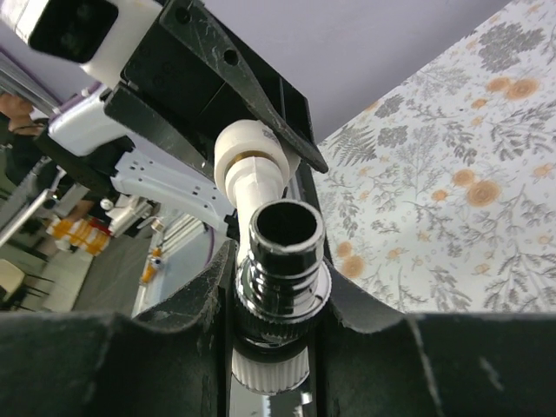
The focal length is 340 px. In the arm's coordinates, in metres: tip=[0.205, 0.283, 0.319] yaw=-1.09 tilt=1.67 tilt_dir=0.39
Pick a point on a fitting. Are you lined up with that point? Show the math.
Fitting: pixel (253, 152)
Spot straight below the gripper: (480, 414)
Offset right in the picture ≈ 0.008 m, ignoring height (the point only appears left of the landing spot because of the viewpoint)
Offset up in the picture ≈ 0.041 m
Picture right, in the arm's axes = (cos(yaw), sin(yaw)) = (cos(-1.09), sin(-1.09)) = (0.462, -0.887)
Picture up, in the arm's axes = (-sin(yaw), cos(yaw)) = (0.887, 0.462)
Move = offset right × picture right + offset up × picture up = 0.008 × (0.462, -0.887) + 0.041 × (0.887, 0.462) = (0.040, 0.012) m
New position = tip + move = (0.205, 0.283) + (0.040, 0.012) = (0.245, 0.295) m
Distance to move = √(0.040² + 0.012²) = 0.042 m
Lined up (within 0.02 m)? 0.042 ≥ 0.02, so no
